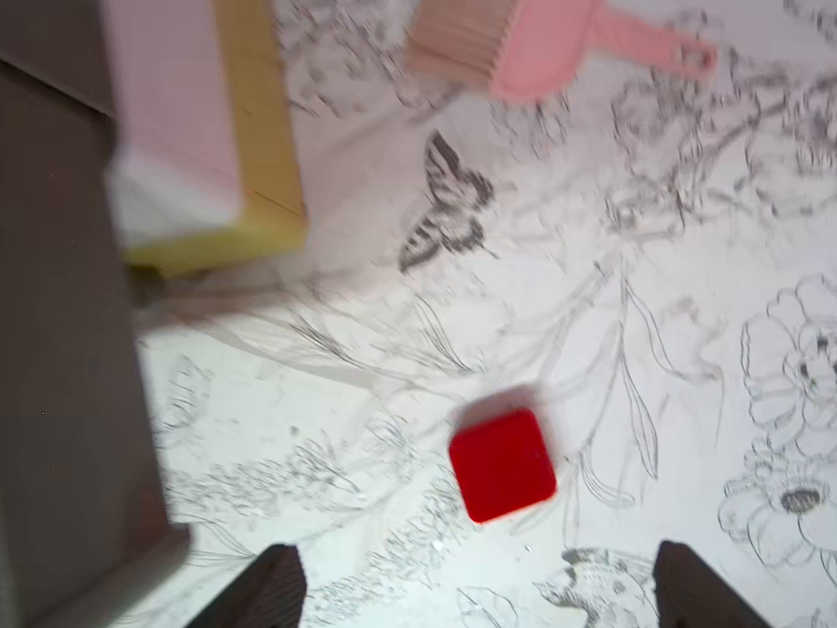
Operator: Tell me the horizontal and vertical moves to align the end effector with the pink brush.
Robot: 2 centimeters to the right, then 12 centimeters up
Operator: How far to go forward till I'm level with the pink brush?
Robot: 28 centimeters
